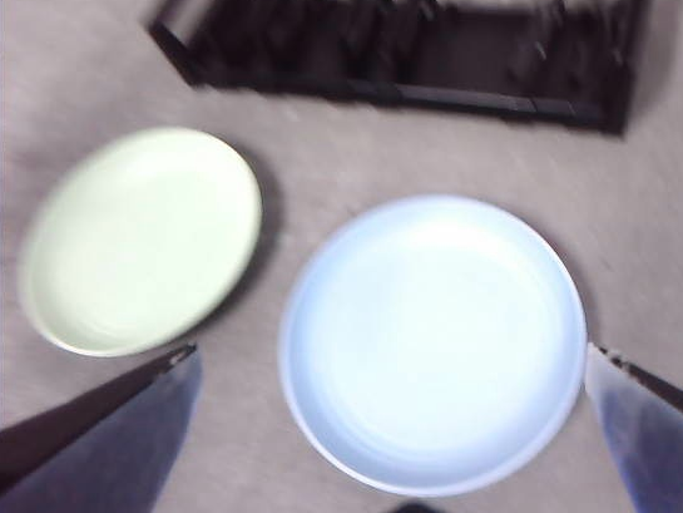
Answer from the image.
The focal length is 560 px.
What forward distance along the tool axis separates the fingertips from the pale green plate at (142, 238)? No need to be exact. Looks like 34 cm.
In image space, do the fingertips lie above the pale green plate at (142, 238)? No.
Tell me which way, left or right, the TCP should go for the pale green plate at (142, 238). Left, judging by the image.
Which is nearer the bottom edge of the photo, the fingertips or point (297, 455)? Point (297, 455) is closer to the bottom edge than the fingertips.
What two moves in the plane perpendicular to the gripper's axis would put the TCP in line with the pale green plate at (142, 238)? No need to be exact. Go 22 cm left and 9 cm down.
